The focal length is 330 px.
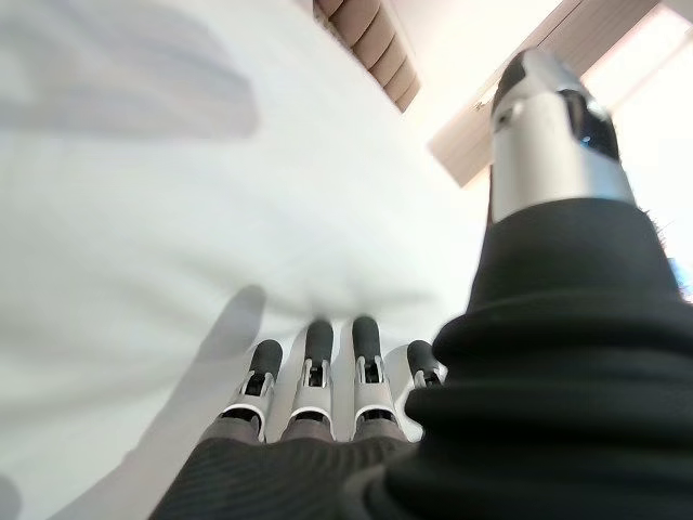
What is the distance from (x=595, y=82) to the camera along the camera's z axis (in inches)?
106.83

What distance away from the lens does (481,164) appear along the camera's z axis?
292.2 cm

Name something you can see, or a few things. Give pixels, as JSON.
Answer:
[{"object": "white cloth", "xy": [162, 216]}]

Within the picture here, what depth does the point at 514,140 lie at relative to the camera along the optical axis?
7.0 cm
